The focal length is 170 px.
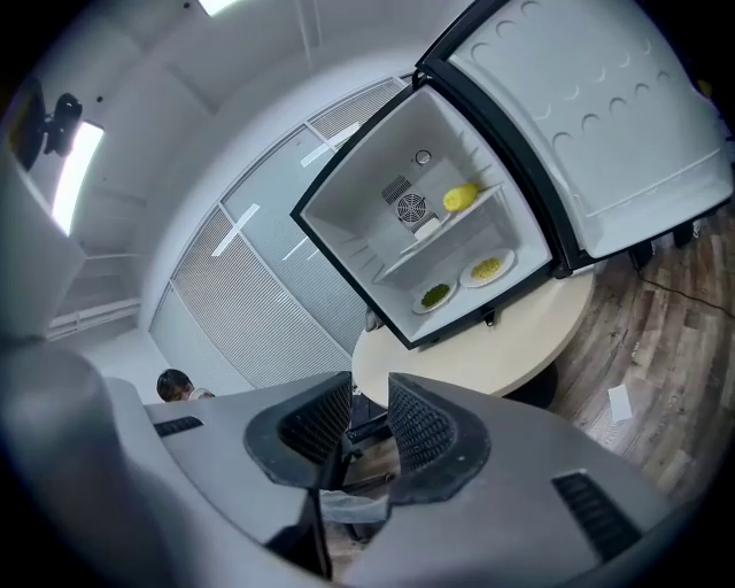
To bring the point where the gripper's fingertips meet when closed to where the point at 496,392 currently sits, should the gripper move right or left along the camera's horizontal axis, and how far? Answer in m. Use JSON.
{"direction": "right", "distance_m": 0.206}

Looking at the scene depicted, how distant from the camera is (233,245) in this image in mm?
1332

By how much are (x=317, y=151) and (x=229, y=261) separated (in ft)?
4.23

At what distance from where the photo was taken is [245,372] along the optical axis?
1.52 m

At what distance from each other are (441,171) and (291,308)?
1428 mm

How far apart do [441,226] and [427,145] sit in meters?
0.27

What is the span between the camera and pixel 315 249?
4.462 ft

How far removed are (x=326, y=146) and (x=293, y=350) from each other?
6.171ft

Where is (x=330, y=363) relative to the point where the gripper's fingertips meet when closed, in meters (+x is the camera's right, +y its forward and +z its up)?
(-0.357, 1.402, -0.621)

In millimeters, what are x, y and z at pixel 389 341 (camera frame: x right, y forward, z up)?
(73, 603, -183)

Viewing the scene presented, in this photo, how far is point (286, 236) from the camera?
1337mm

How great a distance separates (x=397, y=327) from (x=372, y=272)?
0.16 m

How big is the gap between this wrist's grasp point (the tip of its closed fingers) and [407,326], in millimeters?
341

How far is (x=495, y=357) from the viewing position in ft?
0.85

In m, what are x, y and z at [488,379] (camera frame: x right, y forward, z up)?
(0.199, 0.237, -0.149)

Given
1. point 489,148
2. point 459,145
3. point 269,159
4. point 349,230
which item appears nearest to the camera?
point 489,148

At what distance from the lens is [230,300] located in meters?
1.40

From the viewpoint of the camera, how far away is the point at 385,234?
533mm

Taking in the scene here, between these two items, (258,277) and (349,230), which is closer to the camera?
(349,230)

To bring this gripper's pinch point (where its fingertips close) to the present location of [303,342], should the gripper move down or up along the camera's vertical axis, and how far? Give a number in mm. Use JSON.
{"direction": "down", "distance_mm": 419}

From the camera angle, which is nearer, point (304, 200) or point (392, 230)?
point (304, 200)

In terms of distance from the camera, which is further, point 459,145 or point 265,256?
point 265,256

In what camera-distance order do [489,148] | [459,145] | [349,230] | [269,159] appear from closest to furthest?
[489,148]
[459,145]
[349,230]
[269,159]

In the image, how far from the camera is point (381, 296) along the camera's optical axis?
1.386 feet

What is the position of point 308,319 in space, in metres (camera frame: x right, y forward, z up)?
(-0.529, 1.438, -0.254)

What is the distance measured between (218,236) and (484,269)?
2026 mm

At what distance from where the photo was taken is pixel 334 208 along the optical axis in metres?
0.43
